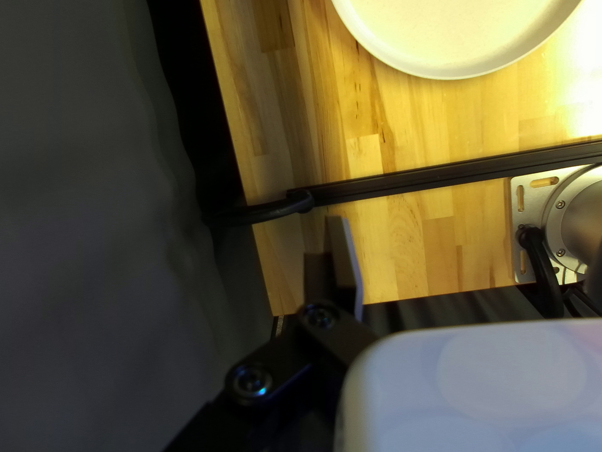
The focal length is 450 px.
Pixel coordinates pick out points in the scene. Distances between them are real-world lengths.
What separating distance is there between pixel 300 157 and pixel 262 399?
408mm

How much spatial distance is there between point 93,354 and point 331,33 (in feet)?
1.194

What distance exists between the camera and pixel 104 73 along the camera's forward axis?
1.445 ft

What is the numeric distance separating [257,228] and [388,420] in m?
0.451

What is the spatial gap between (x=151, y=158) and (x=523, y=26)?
0.402 metres

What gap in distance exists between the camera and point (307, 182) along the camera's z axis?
0.491 meters

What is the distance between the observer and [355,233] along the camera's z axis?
1.662 ft

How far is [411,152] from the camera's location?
47.5 centimetres

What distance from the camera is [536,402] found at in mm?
66

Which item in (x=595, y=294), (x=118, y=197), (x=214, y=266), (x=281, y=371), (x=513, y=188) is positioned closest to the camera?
(x=281, y=371)

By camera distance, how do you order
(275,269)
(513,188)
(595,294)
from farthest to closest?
(275,269) → (513,188) → (595,294)

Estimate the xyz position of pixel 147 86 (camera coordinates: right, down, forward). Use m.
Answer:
(-0.180, -0.163, 0.522)

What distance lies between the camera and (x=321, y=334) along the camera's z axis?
0.322ft

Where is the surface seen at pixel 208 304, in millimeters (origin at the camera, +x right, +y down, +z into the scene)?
(-124, 105, 595)

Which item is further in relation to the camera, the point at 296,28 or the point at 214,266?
the point at 214,266

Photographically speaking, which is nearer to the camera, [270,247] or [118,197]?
[118,197]

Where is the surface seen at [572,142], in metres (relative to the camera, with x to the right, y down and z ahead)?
(0.276, -0.084, 0.464)

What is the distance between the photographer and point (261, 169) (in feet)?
1.606

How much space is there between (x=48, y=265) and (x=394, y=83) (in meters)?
0.353

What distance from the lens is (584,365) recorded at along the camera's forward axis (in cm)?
7.2

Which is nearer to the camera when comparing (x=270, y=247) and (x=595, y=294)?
(x=595, y=294)

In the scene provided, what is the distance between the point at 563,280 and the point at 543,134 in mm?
164

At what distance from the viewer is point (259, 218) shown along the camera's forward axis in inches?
18.58
